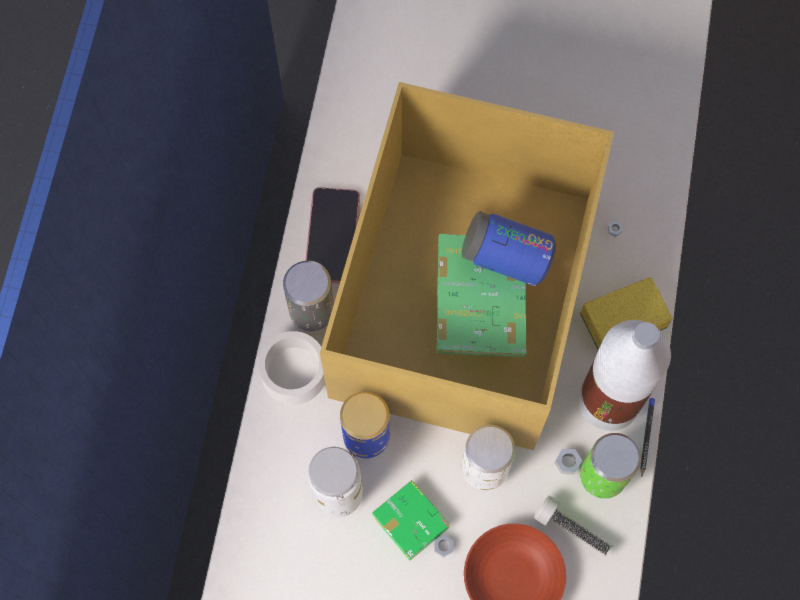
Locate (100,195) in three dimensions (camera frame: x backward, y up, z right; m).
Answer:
(-1.729, 0.132, -0.377)

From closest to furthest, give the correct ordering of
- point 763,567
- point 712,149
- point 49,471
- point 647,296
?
point 49,471 → point 647,296 → point 763,567 → point 712,149

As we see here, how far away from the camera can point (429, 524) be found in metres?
1.868

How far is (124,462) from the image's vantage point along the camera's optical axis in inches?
82.61

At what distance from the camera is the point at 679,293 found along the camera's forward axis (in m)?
2.832

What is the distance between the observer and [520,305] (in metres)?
1.900

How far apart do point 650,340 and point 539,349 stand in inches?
13.18

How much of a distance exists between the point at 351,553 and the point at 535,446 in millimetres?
298

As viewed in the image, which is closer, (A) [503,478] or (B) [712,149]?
(A) [503,478]

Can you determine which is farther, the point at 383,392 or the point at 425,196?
the point at 425,196

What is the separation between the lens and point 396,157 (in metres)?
2.018

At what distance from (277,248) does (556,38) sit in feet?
3.033

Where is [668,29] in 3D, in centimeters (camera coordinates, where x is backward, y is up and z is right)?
(-215.2, 42.4, 42.1)

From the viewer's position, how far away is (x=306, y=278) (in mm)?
1885

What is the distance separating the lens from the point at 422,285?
6.589ft

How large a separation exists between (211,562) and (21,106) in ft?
4.770

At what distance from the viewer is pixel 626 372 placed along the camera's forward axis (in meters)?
1.709
